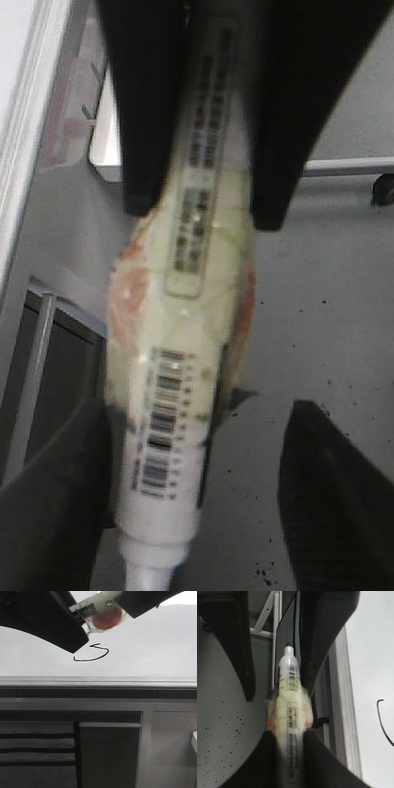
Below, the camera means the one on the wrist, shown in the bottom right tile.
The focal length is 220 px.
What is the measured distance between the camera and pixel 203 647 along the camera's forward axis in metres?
1.090

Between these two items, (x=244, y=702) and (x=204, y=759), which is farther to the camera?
(x=244, y=702)

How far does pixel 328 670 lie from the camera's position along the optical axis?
0.438 metres

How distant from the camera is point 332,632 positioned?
4.80 inches

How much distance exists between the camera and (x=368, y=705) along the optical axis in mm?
304

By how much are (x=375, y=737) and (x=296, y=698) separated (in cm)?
20.2

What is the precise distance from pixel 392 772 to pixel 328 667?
8.97 inches

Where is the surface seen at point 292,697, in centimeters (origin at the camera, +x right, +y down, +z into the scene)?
(-0.2, 0.5, 12.2)

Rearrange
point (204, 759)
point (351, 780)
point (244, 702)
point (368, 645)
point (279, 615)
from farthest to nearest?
point (244, 702)
point (204, 759)
point (279, 615)
point (368, 645)
point (351, 780)

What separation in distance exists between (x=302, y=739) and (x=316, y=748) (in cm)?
1.4

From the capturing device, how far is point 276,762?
0.099 metres

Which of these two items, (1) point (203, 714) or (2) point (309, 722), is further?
(1) point (203, 714)

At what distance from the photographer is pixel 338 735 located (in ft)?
1.072

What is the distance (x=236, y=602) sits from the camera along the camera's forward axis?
10.2 cm

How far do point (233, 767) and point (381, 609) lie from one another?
0.894m

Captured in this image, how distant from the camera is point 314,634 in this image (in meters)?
0.122

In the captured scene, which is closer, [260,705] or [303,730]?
[303,730]

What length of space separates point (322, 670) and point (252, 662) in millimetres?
338

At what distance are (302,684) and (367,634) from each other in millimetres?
228

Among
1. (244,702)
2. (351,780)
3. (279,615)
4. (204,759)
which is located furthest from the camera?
(244,702)

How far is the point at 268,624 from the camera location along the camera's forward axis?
1.112 m

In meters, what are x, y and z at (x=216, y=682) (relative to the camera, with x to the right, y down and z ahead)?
(-0.383, -0.036, 1.067)

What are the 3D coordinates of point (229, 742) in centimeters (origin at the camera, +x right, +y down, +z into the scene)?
(-30.0, 24.0, 100.8)
